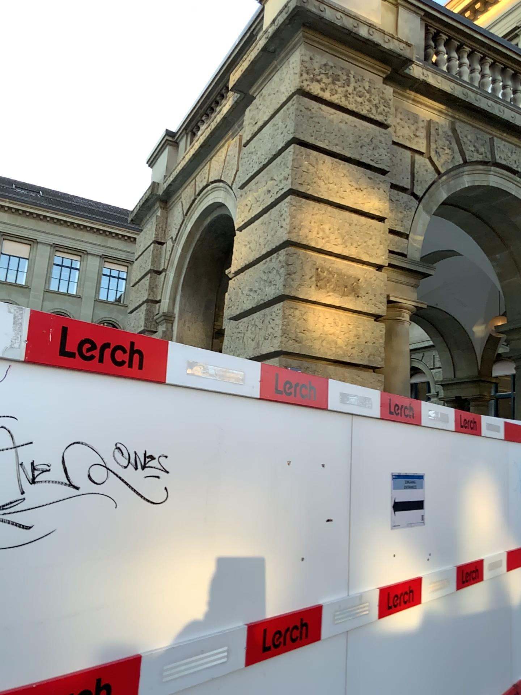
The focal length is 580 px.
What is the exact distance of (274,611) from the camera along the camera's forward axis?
7.77 ft

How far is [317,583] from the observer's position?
8.55 ft

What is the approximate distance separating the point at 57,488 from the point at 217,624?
2.87 feet

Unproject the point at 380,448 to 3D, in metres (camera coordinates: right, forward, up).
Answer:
(0.65, 3.12, -0.58)

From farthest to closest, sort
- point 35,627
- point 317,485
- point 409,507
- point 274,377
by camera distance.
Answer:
point 409,507 > point 317,485 > point 274,377 > point 35,627

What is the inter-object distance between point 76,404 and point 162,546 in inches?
23.0

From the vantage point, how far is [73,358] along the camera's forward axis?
5.62ft

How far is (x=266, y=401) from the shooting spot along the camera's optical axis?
240cm

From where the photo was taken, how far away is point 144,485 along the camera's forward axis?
1887 mm

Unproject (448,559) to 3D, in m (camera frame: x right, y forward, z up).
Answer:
(1.21, 3.71, -1.41)

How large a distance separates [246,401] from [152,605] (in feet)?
2.64

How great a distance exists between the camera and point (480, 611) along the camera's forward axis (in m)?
4.07

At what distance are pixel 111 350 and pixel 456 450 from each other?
2827 millimetres

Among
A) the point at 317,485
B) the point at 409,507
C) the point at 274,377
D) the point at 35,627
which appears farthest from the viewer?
the point at 409,507

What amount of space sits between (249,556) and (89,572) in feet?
2.43

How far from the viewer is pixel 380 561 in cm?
304

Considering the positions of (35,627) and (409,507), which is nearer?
(35,627)

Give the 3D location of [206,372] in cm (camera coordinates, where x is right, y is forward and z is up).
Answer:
(-20, 214, -12)

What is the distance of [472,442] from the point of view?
13.5 ft

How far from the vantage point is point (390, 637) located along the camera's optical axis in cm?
307

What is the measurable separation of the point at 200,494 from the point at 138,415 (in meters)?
0.41
